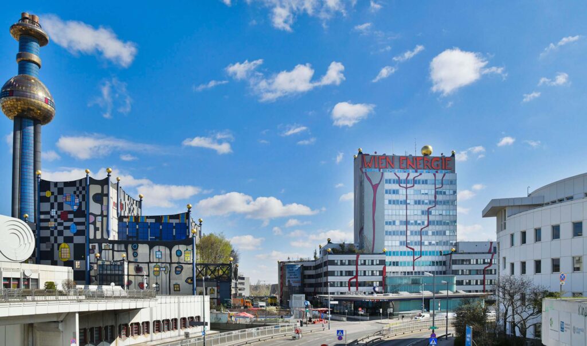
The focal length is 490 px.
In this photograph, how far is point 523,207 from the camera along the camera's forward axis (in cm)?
5153

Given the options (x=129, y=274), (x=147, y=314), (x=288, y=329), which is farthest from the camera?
(x=129, y=274)

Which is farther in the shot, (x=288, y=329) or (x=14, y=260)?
(x=288, y=329)

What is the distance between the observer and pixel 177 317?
55625mm

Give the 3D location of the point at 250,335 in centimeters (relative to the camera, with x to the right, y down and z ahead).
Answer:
(-465, 1743, 5219)

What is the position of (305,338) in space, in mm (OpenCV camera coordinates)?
(1424, 19070, 56094)

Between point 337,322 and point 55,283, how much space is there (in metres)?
42.8

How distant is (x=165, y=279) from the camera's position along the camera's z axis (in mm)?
74000

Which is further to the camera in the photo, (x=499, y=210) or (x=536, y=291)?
(x=499, y=210)

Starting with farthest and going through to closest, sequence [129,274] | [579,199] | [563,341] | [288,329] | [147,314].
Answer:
[129,274]
[288,329]
[147,314]
[579,199]
[563,341]

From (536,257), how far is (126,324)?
1533 inches

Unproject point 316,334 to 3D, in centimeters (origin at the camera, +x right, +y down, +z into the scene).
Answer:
(285, 1983, 5956)

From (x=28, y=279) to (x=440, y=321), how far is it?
56.6m

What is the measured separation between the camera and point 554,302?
2036 centimetres

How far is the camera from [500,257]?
55.8m

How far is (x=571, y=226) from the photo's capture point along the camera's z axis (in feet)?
132

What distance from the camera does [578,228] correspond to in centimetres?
3959

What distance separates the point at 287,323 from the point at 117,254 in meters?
30.1

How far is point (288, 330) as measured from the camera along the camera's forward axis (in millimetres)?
59000

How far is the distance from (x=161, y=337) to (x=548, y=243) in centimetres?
3918

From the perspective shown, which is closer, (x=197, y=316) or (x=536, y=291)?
(x=536, y=291)

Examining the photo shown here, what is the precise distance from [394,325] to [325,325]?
985 centimetres

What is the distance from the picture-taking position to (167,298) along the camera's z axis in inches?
2119
